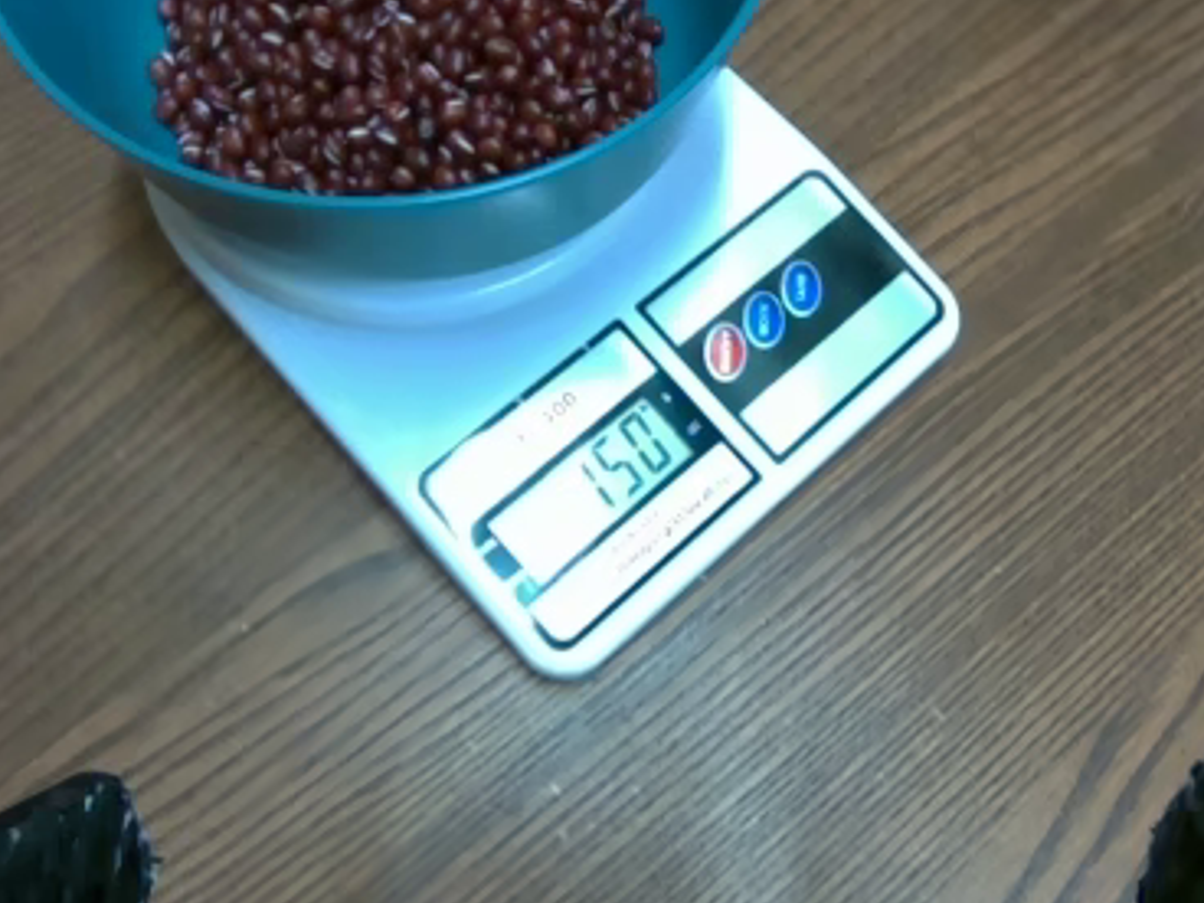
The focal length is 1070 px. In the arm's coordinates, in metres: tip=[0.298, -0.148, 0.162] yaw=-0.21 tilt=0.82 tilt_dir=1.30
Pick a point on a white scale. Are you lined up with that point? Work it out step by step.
White scale: at (590, 397)
Going straight down, the gripper lands at: (620, 856)
Error right in the image ≈ -0.010 m
Error up in the image ≈ 0.109 m
Image right, in the arm's axes = (cos(yaw), sin(yaw)) = (cos(-0.21), sin(-0.21)) = (0.978, -0.208)
Image up, in the arm's axes = (-sin(yaw), cos(yaw)) = (0.208, 0.978)
Move = error right × image right + error up × image up = -0.010 × (0.978, -0.208) + 0.109 × (0.208, 0.978) = (0.013, 0.109) m
New position = tip + move = (0.298, -0.148) + (0.013, 0.109) = (0.311, -0.039) m
Length of the move = √(0.013² + 0.109²) = 0.110 m
Lined up (within 0.02 m)? 0.110 ≥ 0.02, so no
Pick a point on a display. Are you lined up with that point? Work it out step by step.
Display: at (606, 476)
Going straight down, the gripper lands at: (620, 856)
Error right in the image ≈ -0.006 m
Error up in the image ≈ 0.090 m
Image right, in the arm's axes = (cos(yaw), sin(yaw)) = (cos(-0.21), sin(-0.21)) = (0.978, -0.208)
Image up, in the arm's axes = (-sin(yaw), cos(yaw)) = (0.208, 0.978)
Move = error right × image right + error up × image up = -0.006 × (0.978, -0.208) + 0.090 × (0.208, 0.978) = (0.013, 0.089) m
New position = tip + move = (0.298, -0.148) + (0.013, 0.089) = (0.311, -0.059) m
Length of the move = √(0.013² + 0.089²) = 0.090 m
Lined up (within 0.02 m)? 0.090 ≥ 0.02, so no
